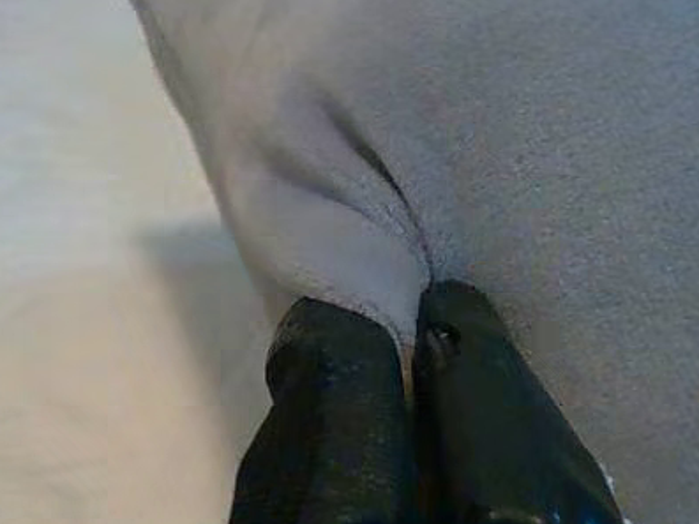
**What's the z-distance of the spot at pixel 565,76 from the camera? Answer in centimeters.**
10.3

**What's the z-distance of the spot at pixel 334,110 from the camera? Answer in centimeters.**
11.2

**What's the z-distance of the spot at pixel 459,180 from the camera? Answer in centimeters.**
10.4

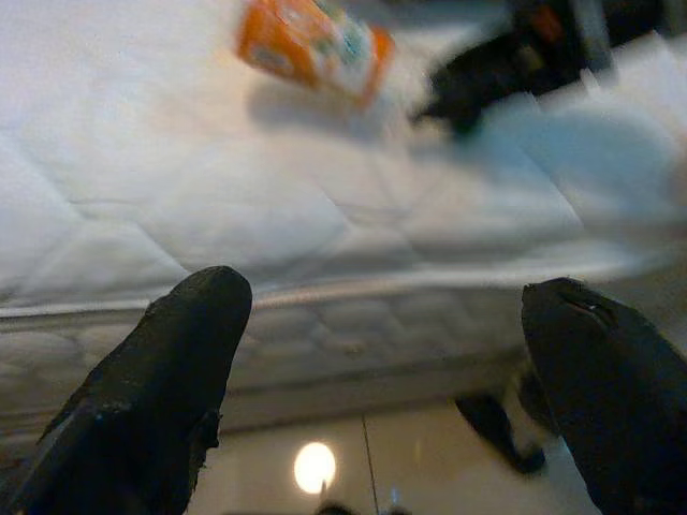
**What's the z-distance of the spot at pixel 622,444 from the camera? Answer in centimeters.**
6.7

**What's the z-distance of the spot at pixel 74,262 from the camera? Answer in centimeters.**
30.7

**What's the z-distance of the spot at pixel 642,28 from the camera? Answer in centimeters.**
23.0

